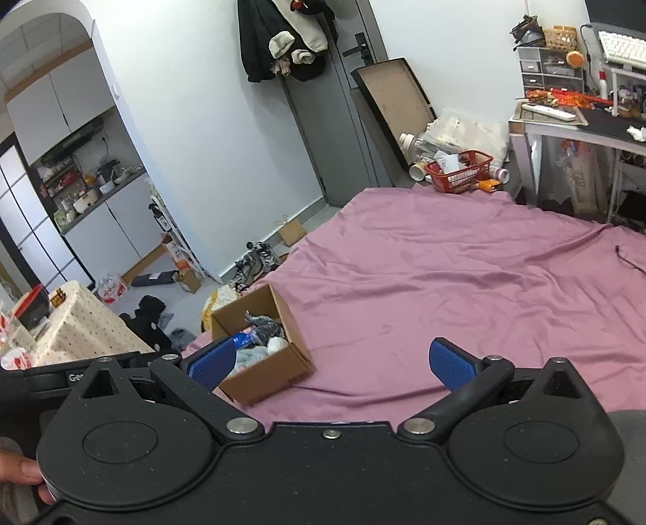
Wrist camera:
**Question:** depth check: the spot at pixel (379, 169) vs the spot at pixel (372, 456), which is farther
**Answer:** the spot at pixel (379, 169)

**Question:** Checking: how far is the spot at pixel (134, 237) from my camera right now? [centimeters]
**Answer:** 220.5 centimetres

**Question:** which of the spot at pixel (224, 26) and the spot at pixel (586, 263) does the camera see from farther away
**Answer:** the spot at pixel (224, 26)

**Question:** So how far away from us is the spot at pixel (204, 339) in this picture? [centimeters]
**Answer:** 67.0 centimetres

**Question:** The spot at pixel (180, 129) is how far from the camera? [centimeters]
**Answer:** 128.1 centimetres

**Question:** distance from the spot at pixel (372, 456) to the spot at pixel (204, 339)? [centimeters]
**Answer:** 71.3 centimetres

